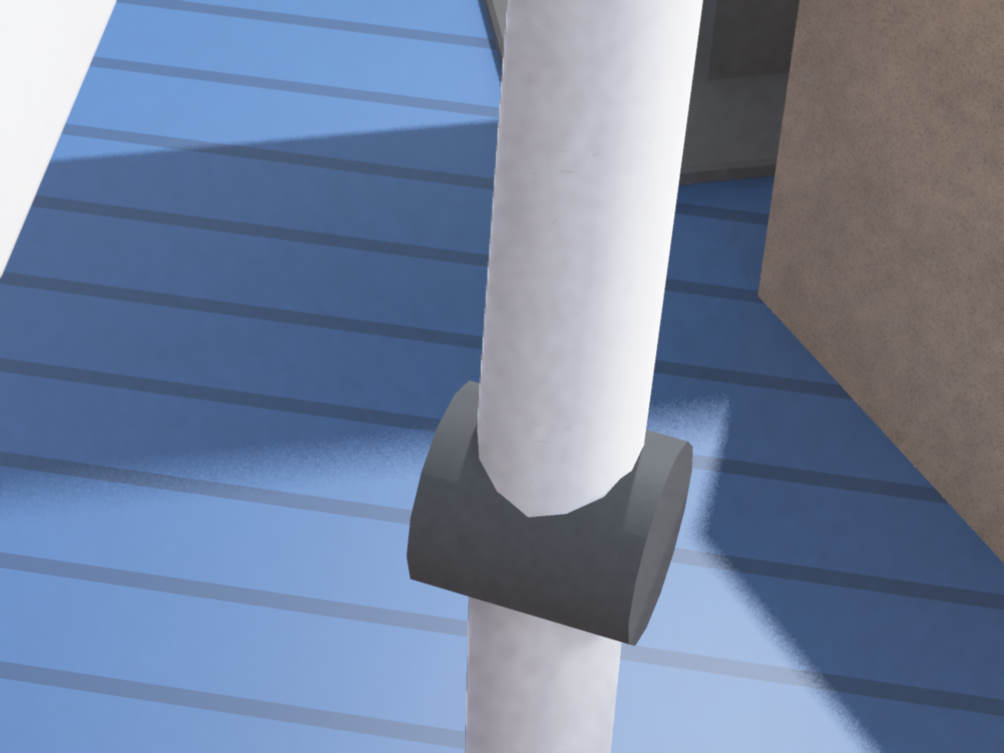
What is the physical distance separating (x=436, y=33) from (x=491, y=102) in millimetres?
52

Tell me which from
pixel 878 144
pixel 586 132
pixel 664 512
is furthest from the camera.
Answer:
pixel 878 144

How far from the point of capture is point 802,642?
0.81 meters

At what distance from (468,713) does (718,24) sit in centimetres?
42.2

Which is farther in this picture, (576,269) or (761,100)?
(761,100)

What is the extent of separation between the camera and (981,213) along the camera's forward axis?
0.77m

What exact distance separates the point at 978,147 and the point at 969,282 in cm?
5.2

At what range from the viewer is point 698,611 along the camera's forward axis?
815 mm

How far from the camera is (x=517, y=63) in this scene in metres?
0.50

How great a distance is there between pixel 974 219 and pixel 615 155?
30.7 centimetres

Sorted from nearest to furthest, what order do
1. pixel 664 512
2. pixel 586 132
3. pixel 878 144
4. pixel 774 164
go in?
1. pixel 586 132
2. pixel 664 512
3. pixel 878 144
4. pixel 774 164

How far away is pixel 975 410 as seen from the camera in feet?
2.67

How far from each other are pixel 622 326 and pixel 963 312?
299mm

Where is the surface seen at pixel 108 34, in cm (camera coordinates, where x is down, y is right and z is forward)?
(-14.7, -17.0, 102.9)

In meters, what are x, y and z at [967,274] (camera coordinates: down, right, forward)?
(-0.034, 0.154, 0.790)

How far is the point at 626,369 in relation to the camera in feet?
1.77

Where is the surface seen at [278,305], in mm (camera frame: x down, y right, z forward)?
(-27, -86, 914)

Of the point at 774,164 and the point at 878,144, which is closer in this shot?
the point at 878,144

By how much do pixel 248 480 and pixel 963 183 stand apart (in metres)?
0.27

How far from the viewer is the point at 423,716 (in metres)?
0.78

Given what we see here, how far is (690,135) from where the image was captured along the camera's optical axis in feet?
3.20

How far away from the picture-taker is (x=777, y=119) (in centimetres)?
98.5

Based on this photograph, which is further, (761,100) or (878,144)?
(761,100)
